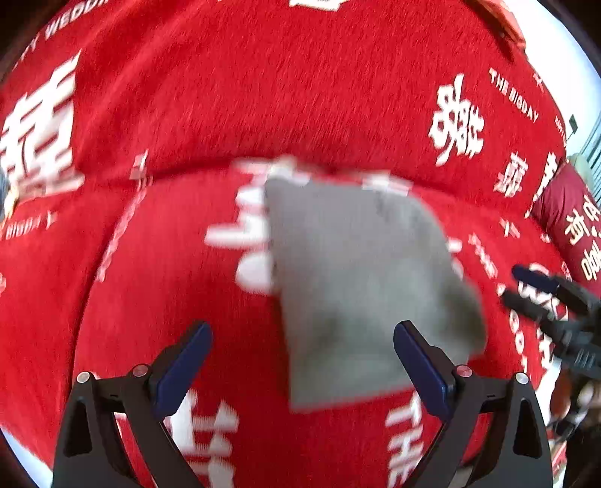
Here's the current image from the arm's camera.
Need depth of the spot at (390, 152) from the camera. I need it in m. Use a full sentence.
=> The spot at (390, 152) appears at a camera distance of 0.357 m.
Relative to the camera, is the spot at (334, 97) nearer than the spot at (375, 354)?
=> no
Which is more close to camera, the spot at (188, 199) or the spot at (377, 225)? Use a full sentence.
=> In the depth comparison of the spot at (188, 199) and the spot at (377, 225), the closer one is the spot at (377, 225).
